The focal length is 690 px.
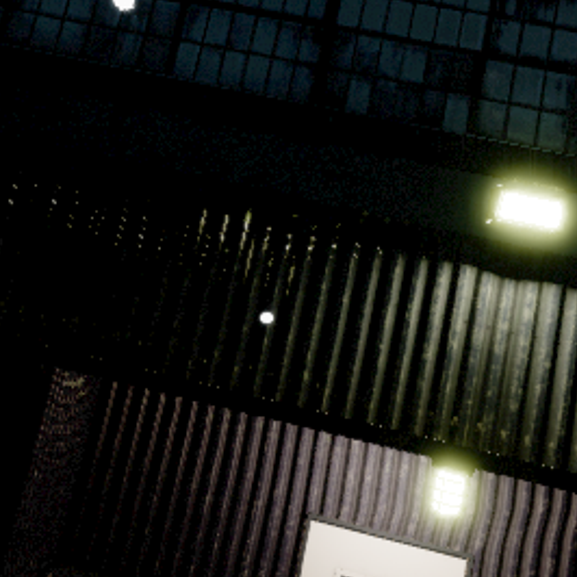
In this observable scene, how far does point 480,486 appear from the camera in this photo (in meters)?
7.13

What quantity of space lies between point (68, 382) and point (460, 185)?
343 cm

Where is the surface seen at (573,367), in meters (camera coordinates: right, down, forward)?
(1.96, 0.54, 5.30)

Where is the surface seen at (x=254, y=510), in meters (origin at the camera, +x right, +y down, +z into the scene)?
(-0.37, 2.15, 6.89)

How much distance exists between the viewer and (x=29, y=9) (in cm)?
547

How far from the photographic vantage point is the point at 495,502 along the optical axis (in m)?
7.12

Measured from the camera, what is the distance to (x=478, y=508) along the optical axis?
7094mm

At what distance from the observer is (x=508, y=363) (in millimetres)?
5265

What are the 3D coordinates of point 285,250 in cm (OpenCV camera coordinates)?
(-6, -30, 523)

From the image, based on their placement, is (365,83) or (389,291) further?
(365,83)

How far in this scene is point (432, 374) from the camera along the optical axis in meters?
5.21

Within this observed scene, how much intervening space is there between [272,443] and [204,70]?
12.0 feet

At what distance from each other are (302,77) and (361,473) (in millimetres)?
3830

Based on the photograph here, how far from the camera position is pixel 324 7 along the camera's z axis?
569 centimetres

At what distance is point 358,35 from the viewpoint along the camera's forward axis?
5.68 m

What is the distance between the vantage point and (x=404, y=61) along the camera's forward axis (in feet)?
18.6

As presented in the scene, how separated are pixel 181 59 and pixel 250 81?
1.96ft

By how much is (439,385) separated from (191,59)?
316cm

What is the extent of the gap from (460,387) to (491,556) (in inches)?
105
